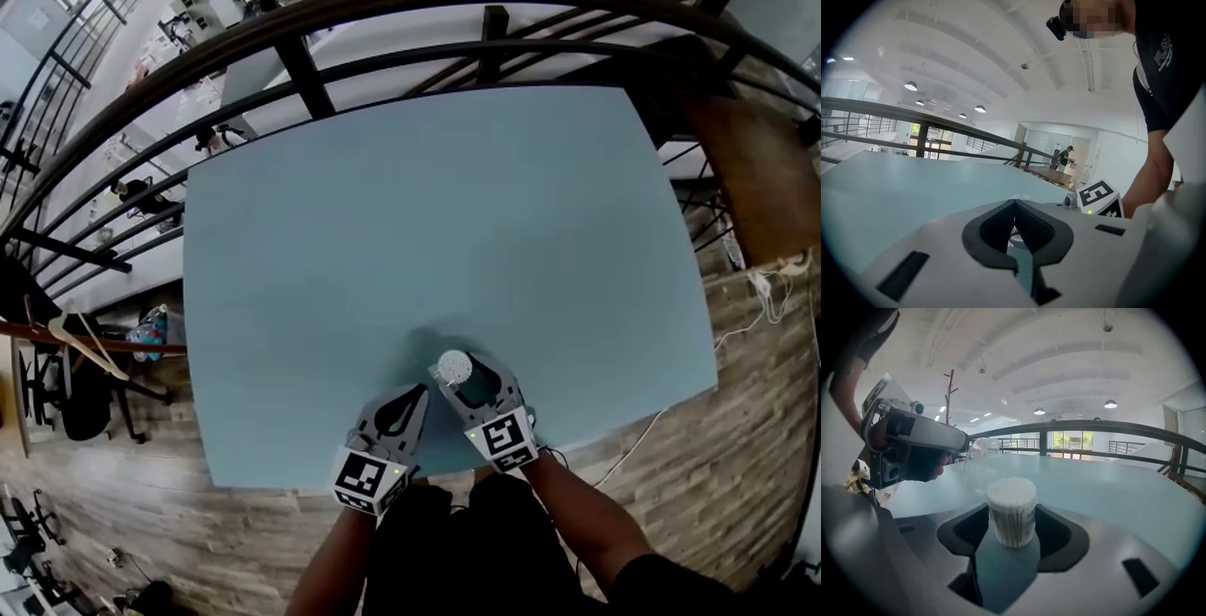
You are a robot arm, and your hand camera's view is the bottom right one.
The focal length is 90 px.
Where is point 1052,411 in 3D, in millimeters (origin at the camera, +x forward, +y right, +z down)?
(4988, 2425, -3041)

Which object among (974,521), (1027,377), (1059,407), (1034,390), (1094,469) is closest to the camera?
(974,521)

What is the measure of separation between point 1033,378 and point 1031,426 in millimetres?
3935

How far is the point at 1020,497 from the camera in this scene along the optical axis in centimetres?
8.0

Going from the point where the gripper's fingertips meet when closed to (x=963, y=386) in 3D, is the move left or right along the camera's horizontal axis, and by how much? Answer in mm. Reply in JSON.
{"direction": "left", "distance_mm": 1988}

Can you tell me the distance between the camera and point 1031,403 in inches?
177.95

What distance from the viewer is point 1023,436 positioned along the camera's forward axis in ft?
19.48

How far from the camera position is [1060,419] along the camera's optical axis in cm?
541.7

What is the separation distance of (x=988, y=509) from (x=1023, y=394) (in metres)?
5.15

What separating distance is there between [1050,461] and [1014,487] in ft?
1.64

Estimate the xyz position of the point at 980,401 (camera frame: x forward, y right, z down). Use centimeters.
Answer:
(365.6, -153.6, -275.6)

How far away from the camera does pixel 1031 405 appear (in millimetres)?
4646

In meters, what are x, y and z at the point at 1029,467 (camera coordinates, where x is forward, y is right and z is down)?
(0.433, 0.073, 0.037)

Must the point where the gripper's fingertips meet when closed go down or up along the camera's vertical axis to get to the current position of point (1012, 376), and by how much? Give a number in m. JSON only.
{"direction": "up", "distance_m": 3.489}

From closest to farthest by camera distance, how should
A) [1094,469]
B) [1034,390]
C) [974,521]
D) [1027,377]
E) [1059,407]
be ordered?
[974,521], [1094,469], [1027,377], [1034,390], [1059,407]

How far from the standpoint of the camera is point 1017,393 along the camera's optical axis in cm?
392.4

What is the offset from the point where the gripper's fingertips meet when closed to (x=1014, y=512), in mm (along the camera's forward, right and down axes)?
(-34, 8, -8)

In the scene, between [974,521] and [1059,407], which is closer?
[974,521]

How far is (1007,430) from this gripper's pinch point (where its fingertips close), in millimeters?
911

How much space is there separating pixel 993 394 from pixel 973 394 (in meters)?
0.94

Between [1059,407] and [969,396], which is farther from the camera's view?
[1059,407]

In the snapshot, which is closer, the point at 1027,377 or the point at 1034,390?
the point at 1027,377

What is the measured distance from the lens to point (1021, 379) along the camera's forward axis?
3.10m

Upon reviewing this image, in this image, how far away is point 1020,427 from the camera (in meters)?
0.84

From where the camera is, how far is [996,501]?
0.254 ft

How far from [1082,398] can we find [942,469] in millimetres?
6061

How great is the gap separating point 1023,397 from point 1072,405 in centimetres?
293.7
